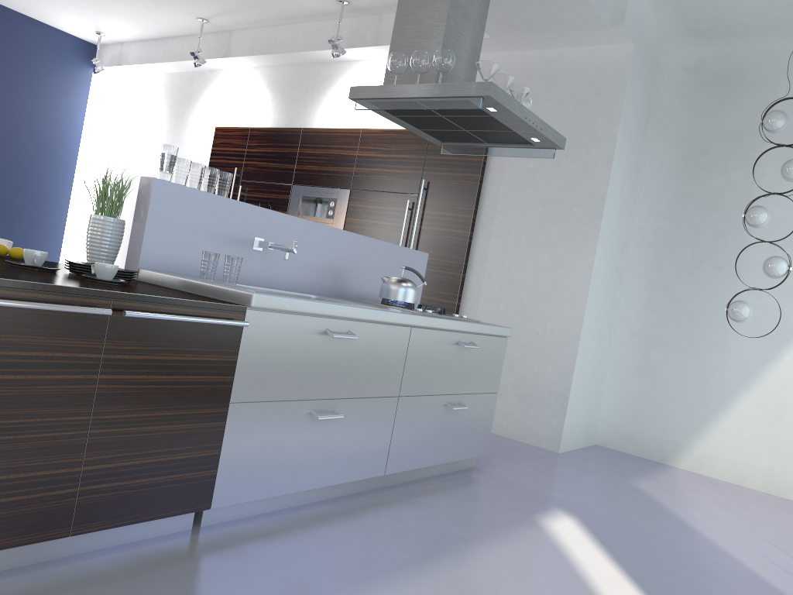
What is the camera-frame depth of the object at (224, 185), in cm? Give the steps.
Edge pixels: (225, 171), (221, 196)
True span across the line of sight ≈ 11.9 cm
Span in pixels = √((225 - 221)² + (196 - 171)²) = 25 px
Focal length ≈ 690 px
Depth = focal length · true span / span in pixels = 690 · 11.9 / 25 = 328.4 cm
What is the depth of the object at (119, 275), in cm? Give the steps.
Edge pixels: (65, 266), (137, 275)
True span across the line of sight ≈ 28.4 cm
Span in pixels = √((137 - 65)² + (275 - 266)²) = 73 px
Depth = focal length · true span / span in pixels = 690 · 28.4 / 73 = 268.4 cm
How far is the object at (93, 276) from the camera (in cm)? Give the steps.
Edge pixels: (69, 272), (138, 273)
True span across the line of sight ≈ 26.5 cm
Span in pixels = √((138 - 69)² + (273 - 272)²) = 69 px
Depth = focal length · true span / span in pixels = 690 · 26.5 / 69 = 265.0 cm
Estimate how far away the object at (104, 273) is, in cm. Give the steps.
Edge pixels: (81, 275), (127, 282)
True span across the line of sight ≈ 16.5 cm
Span in pixels = √((127 - 81)² + (282 - 275)²) = 47 px
Depth = focal length · true span / span in pixels = 690 · 16.5 / 47 = 242.2 cm
